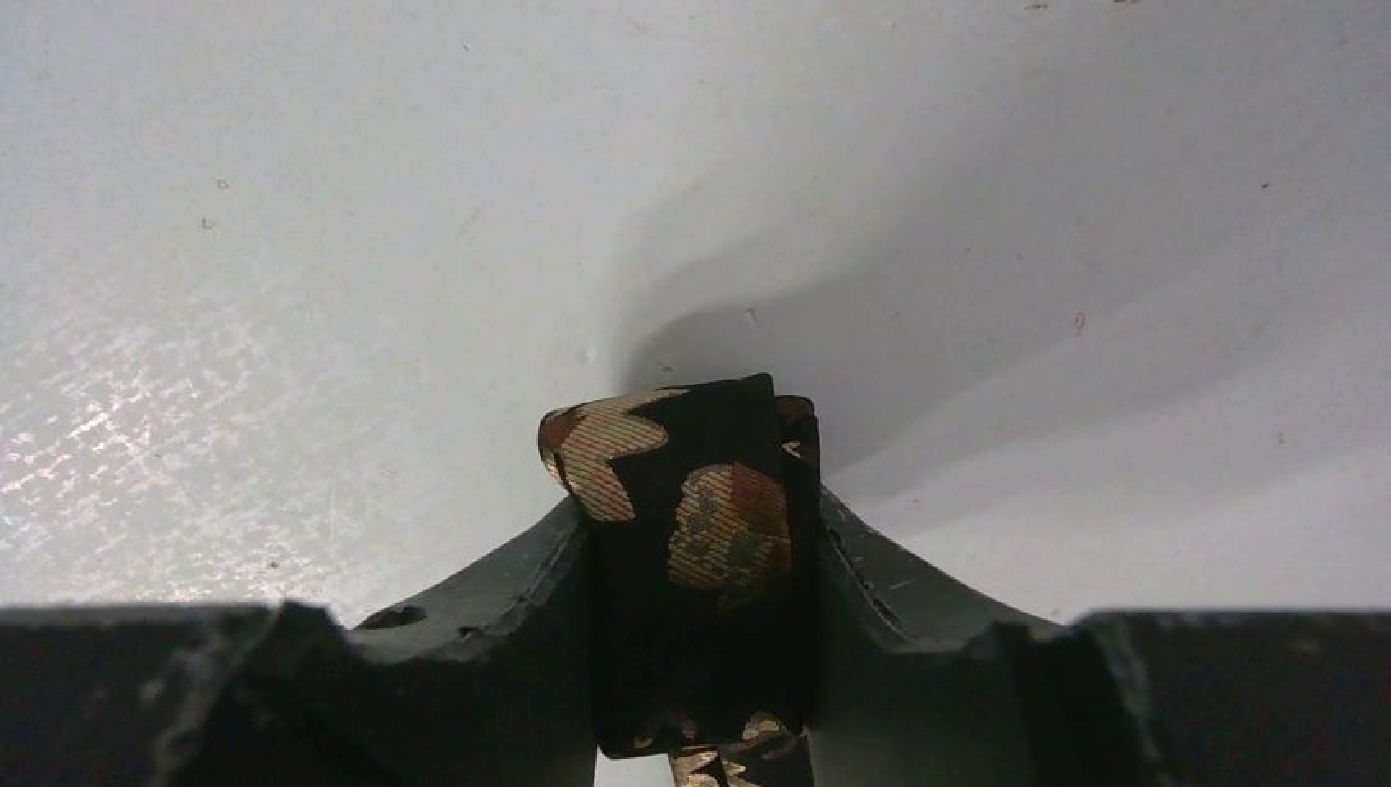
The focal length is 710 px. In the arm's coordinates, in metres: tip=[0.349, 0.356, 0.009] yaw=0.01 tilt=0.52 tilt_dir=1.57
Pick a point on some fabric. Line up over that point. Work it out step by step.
Fabric: pixel (683, 463)
Going straight down, the gripper lands at: (697, 479)
Gap right in the picture: about -0.002 m
Gap up in the picture: about 0.021 m
Picture right, in the arm's axes = (cos(yaw), sin(yaw)) = (cos(0.01), sin(0.01)) = (1.000, 0.010)
Picture up, in the arm's axes = (-sin(yaw), cos(yaw)) = (-0.010, 1.000)
Move = gap right * picture right + gap up * picture up = -0.002 * (1.000, 0.010) + 0.021 * (-0.010, 1.000) = (-0.002, 0.021) m
New position = tip + move = (0.349, 0.356) + (-0.002, 0.021) = (0.347, 0.377) m
Length of the move = sqrt((-0.002)^2 + 0.021^2) = 0.021 m
Lined up to begin with (within 0.02 m)? 0.021 >= 0.02, so no
